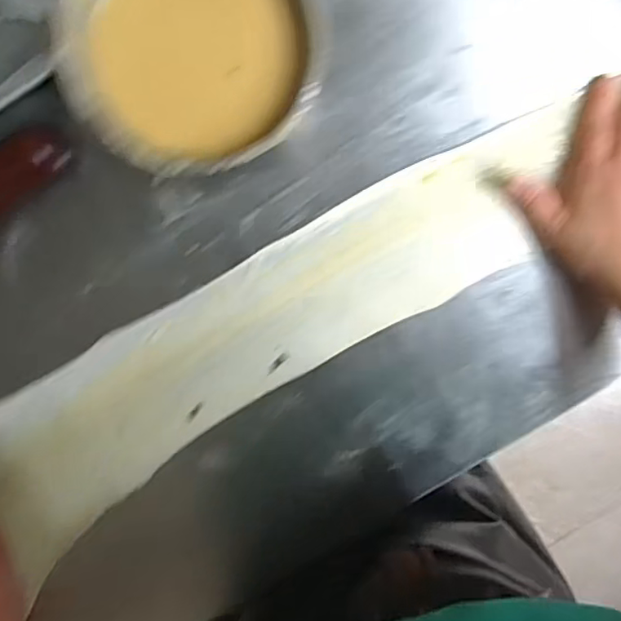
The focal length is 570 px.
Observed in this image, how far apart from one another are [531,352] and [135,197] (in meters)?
0.339

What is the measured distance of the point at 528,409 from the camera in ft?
1.514

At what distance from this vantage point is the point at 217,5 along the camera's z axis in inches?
14.92

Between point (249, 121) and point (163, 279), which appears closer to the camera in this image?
point (249, 121)

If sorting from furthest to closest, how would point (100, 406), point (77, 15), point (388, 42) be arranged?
point (100, 406)
point (388, 42)
point (77, 15)

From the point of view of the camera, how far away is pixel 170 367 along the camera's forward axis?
471mm

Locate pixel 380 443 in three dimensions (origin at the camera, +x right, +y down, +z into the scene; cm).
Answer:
(5.9, 10.6, 47.3)

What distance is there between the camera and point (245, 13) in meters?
0.382

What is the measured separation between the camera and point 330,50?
429 millimetres

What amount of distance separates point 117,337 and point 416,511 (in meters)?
0.313

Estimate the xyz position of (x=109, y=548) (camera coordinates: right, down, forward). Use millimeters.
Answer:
(-198, 235, 614)

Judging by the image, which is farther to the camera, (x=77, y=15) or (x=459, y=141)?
(x=459, y=141)

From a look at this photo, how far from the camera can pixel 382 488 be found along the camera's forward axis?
48.4 cm

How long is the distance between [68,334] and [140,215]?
11.1cm

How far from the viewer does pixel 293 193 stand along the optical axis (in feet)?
1.454

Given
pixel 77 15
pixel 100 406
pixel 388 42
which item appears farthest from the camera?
pixel 100 406

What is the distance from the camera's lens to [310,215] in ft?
1.466

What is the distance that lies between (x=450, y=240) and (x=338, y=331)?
115mm

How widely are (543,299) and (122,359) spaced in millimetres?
338

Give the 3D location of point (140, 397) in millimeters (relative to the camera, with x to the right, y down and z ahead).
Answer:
(-134, 67, 477)

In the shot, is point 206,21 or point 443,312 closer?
point 206,21

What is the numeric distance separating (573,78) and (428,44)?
115 mm

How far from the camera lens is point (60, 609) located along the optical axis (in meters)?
0.578
